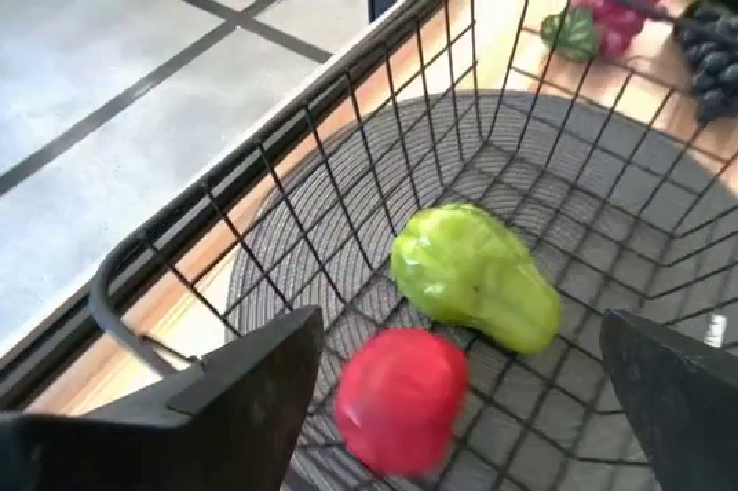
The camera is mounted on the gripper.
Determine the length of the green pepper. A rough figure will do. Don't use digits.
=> ten centimetres
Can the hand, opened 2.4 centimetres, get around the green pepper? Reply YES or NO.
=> NO
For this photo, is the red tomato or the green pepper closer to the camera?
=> the red tomato
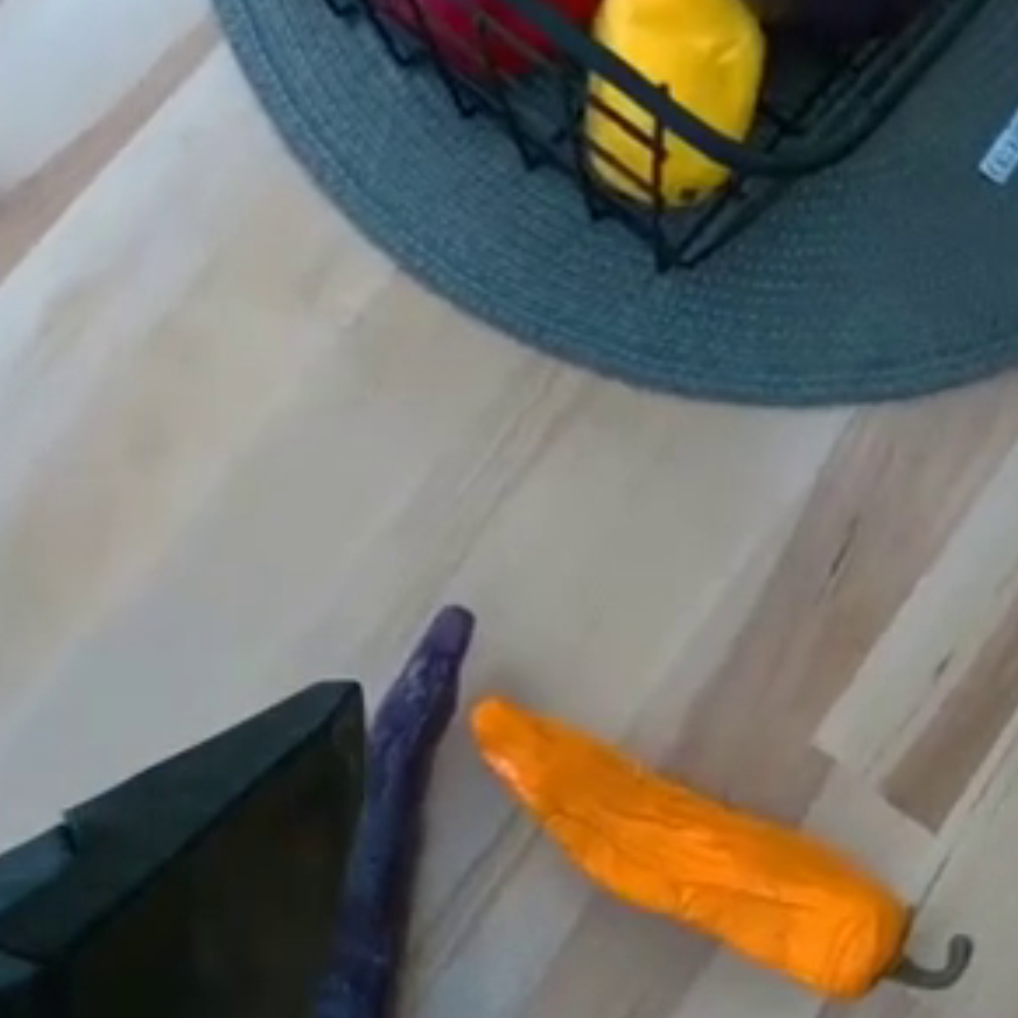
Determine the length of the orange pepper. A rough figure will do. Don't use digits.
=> fourteen centimetres
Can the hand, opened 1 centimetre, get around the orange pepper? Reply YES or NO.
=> NO
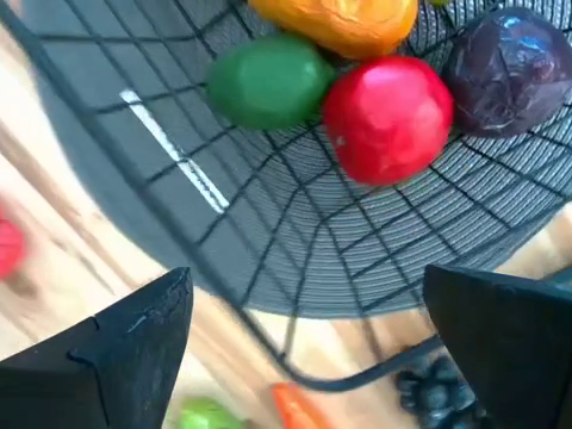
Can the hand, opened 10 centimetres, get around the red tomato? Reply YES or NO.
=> YES
